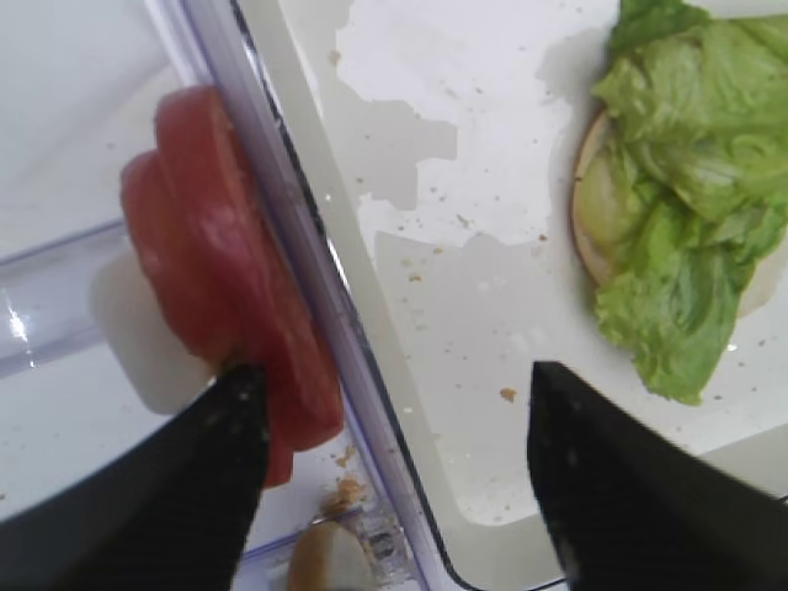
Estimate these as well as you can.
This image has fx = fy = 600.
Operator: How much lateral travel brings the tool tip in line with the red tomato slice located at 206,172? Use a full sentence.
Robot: Centering the tool tip on the red tomato slice located at 206,172 calls for a sideways translation of 3.9 centimetres to the left.
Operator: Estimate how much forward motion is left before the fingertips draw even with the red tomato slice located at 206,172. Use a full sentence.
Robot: For the fingertips to be even with the red tomato slice located at 206,172, the arm must advance 1.8 centimetres.
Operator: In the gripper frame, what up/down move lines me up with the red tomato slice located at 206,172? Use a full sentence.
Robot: The gripper's vertical error to the red tomato slice located at 206,172, expressed in its own frame, is 4.3 centimetres up.
